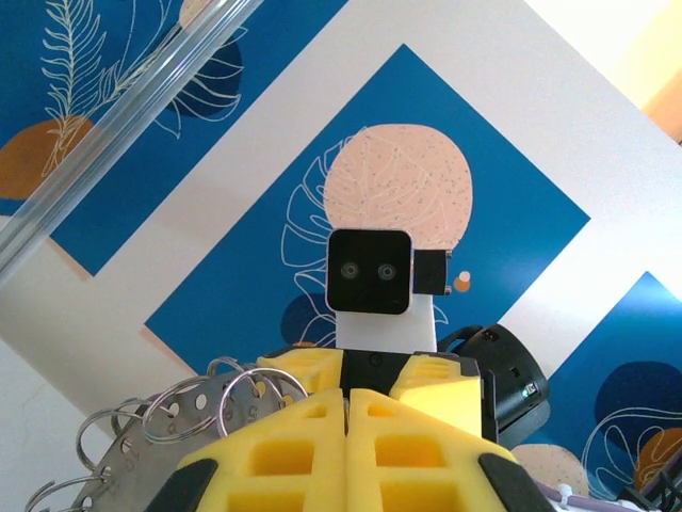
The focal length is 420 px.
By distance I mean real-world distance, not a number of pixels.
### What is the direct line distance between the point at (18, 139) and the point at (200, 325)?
Close to 35.3 centimetres.

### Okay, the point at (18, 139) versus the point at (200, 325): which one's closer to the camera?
The point at (18, 139), it seems.

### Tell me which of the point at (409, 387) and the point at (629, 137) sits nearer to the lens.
The point at (409, 387), it seems.

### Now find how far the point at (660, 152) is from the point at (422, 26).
About 43.7 centimetres.

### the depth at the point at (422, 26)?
Looks like 67.3 centimetres.

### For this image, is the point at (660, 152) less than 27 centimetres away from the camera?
No.

